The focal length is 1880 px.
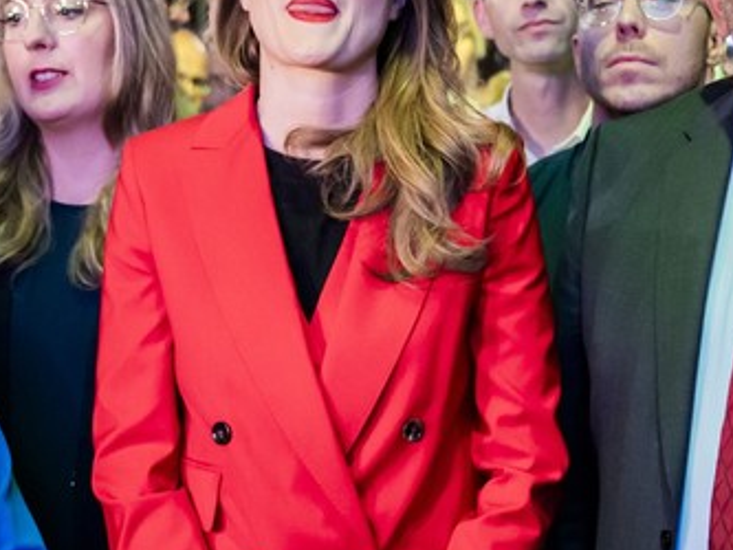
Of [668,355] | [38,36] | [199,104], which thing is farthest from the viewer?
[199,104]

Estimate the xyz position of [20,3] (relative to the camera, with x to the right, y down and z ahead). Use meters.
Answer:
(-0.54, -0.43, 2.94)

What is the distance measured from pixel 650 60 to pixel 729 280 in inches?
35.7

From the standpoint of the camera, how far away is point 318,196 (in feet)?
7.89

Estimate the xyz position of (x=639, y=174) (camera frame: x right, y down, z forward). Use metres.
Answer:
(0.35, -0.13, 2.39)

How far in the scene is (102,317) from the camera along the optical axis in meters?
2.42

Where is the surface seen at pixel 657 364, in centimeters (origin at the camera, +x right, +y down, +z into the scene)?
(35, 11, 226)

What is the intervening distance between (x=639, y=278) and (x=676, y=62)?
0.91 metres

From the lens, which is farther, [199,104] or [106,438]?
[199,104]

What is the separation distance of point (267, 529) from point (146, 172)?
1.60 feet

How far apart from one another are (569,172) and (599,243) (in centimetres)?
44

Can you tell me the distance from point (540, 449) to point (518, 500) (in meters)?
0.07

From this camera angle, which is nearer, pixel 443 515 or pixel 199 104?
pixel 443 515

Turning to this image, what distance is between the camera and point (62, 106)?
2877 millimetres

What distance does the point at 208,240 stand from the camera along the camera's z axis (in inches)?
91.6

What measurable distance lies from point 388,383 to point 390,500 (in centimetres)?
14

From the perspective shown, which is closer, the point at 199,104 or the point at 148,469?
the point at 148,469

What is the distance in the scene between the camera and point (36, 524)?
2.67 metres

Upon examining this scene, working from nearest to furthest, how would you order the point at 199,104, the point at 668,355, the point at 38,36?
the point at 668,355 → the point at 38,36 → the point at 199,104

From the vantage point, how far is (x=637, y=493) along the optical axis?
2257 mm

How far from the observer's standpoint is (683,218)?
7.56 ft

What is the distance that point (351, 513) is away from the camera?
7.29ft

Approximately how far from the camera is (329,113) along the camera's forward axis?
242 centimetres
